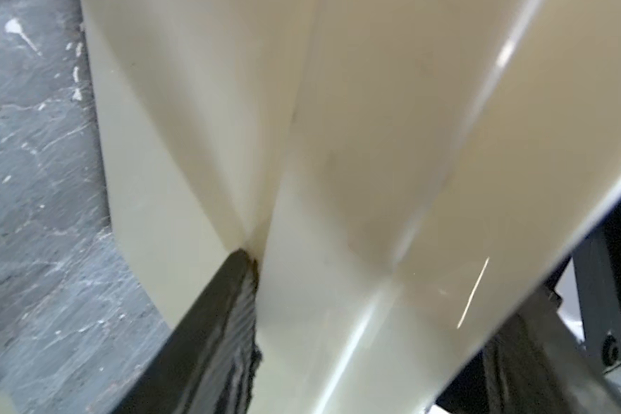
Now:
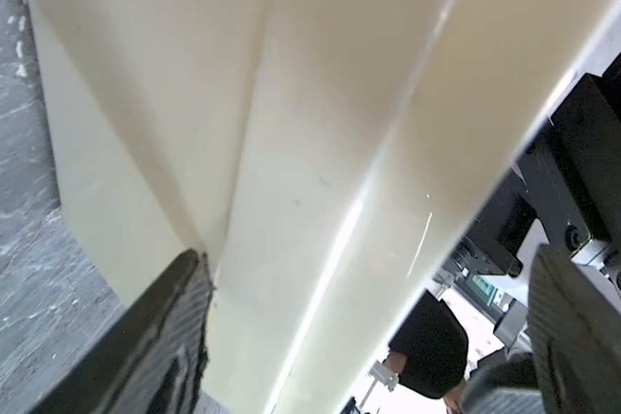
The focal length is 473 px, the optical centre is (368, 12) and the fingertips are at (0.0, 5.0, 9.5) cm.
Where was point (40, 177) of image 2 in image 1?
[92, 196]
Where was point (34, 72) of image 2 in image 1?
[89, 95]
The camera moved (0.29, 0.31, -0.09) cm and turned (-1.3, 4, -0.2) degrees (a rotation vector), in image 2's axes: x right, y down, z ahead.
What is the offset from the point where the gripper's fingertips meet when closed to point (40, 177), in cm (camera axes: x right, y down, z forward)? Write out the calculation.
Match in image 1: (92, 196)
Lens distortion: small, but non-square pixels can throw off triangulation
Depth by eye: about 13.3 cm
Right of the camera: about -9.2 cm
Down from the camera: about 4.4 cm
From the fingertips = (right, down, depth) - fingertips = (-9.2, 4.4, 13.3) - (0.0, 5.0, 9.5) = (-9.2, -0.6, 3.8) cm
Would closing now pinch that exact spot? no
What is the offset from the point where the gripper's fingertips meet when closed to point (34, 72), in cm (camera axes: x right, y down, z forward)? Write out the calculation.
Match in image 1: (89, 95)
Lens distortion: small
With the camera's turn undone = (89, 95) rotated by (1.3, -4, 0.2) degrees = (43, 86)
Shift in y = 86 - 72 = 14 px
Pixels from centre = 86 - 12 = 74 px
Depth = (focal length * move down - pixels from centre * move ahead) / shift = (473 * 0.31 - 74 * (-0.09)) / 14 = (146.63 - (-6.66)) / 14 = 153.29 / 14 = 10.9 cm
Right of the camera = (x - centre x) * depth / focal length = (34 - 368) * 10.9 / 473 = -7.7 cm
Down from the camera = (y - centre y) * depth / focal length = (72 - 12) * 10.9 / 473 = 1.4 cm
From the fingertips = (right, down, depth) - fingertips = (-7.7, 1.4, 10.9) - (0.0, 5.0, 9.5) = (-7.7, -3.6, 1.4) cm
Would closing now pinch that exact spot? no
